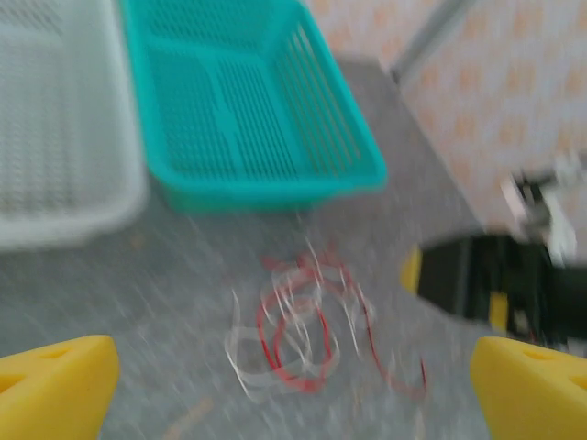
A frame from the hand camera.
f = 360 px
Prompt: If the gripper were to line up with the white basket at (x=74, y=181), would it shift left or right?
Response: left

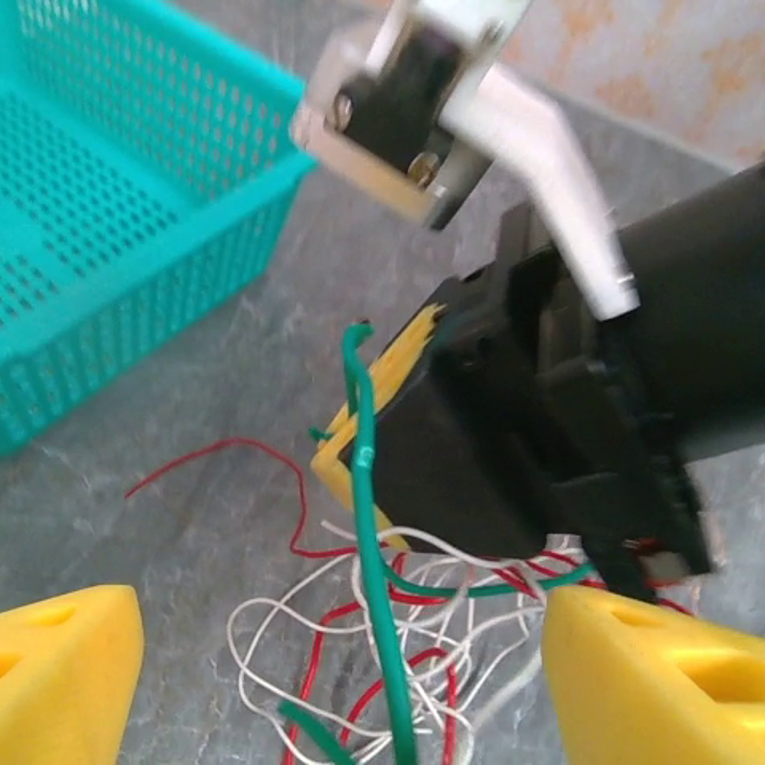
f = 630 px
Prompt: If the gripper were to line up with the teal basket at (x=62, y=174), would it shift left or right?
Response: left

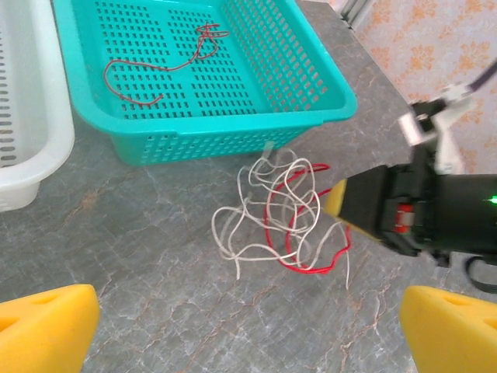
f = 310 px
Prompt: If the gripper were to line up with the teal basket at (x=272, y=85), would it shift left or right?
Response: right

